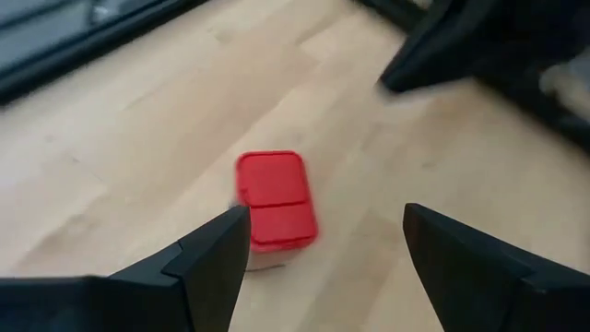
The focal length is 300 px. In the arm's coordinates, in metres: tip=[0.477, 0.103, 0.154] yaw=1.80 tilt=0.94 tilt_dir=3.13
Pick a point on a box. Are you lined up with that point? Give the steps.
Box: at (273, 197)
Going straight down, the gripper lands at: (251, 291)
Offset right in the picture ≈ -0.005 m, after correcting for the viewing angle (in raw pixels, the point is right of the landing spot)
Offset up in the picture ≈ 0.041 m
Picture right, in the arm's axes = (cos(yaw), sin(yaw)) = (cos(1.80), sin(1.80)) = (-0.227, 0.974)
Picture up, in the arm's axes = (-sin(yaw), cos(yaw)) = (-0.974, -0.227)
Move = offset right × picture right + offset up × picture up = -0.005 × (-0.227, 0.974) + 0.041 × (-0.974, -0.227) = (-0.039, -0.014) m
Target = tip + move = (0.477, 0.103) + (-0.039, -0.014) = (0.438, 0.089) m
Length of the move = √((-0.039)² + (-0.014)²) = 0.041 m
Lined up (within 0.02 m)? 0.041 ≥ 0.02, so no
